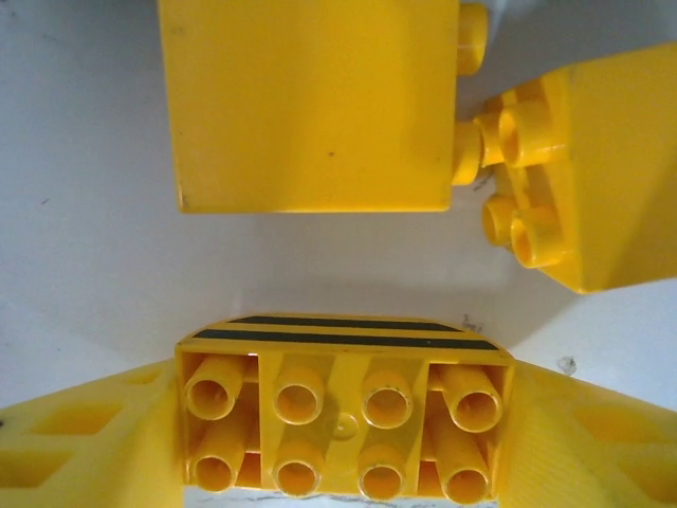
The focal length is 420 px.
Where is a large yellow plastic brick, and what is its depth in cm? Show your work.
Pixel: (308, 106)
Edges: (167, 106), (455, 106)
Apparent span = 455 − 167 = 288 px
Actual span ≈ 3.8 cm
Distance from the camera = focal length × actual span / apparent span = 420 × 3.8 / 288 = 5.5 cm
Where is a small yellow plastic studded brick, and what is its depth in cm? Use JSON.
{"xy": [346, 418], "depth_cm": 8.0}
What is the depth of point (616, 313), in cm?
9.2
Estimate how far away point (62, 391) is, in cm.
7.4
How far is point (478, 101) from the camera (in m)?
0.083
